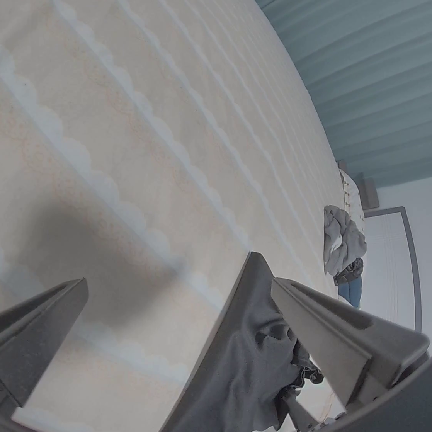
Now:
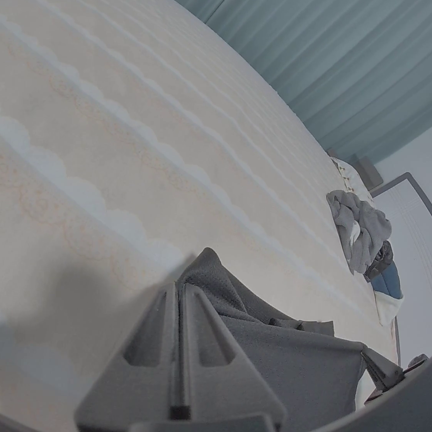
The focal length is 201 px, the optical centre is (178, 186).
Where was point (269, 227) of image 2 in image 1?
[283, 226]
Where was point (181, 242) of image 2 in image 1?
[247, 229]
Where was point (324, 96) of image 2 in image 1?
[352, 112]
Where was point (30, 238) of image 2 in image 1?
[197, 222]
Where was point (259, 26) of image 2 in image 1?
[313, 28]
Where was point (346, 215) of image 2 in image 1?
[334, 227]
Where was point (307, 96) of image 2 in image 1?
[336, 105]
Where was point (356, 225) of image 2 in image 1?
[339, 238]
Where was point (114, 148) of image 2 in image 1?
[225, 169]
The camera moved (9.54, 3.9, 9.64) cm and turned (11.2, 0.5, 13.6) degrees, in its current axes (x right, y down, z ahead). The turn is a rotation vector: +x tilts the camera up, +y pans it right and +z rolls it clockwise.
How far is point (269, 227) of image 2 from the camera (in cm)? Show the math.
In image 1: (283, 226)
Lens distortion: too large to triangulate
Depth: about 20.1 cm
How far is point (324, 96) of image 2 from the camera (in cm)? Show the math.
In image 1: (352, 112)
Lens distortion: too large to triangulate
Depth: about 111.2 cm
